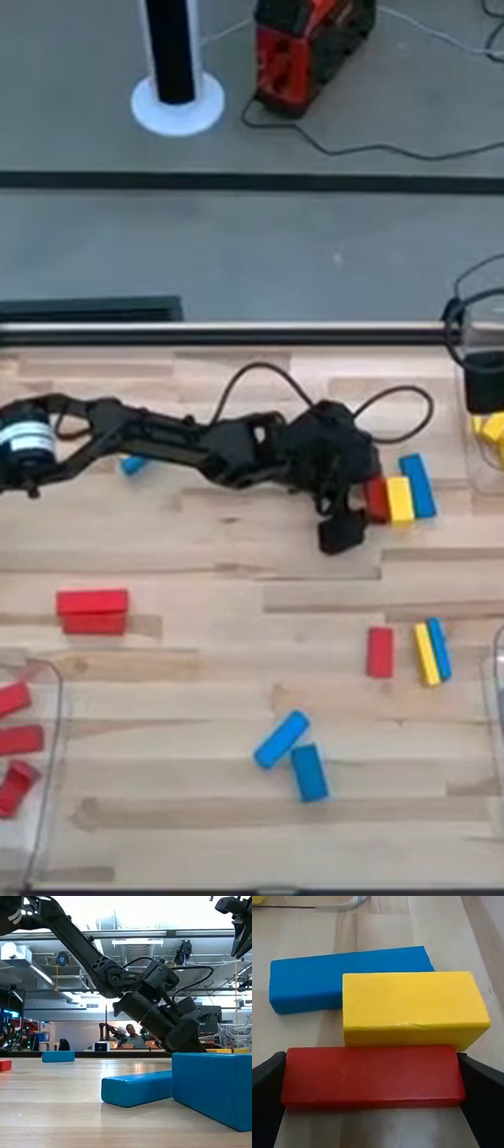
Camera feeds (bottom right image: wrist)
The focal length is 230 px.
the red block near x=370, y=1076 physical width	0.9 inches
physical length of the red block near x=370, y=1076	2.8 inches
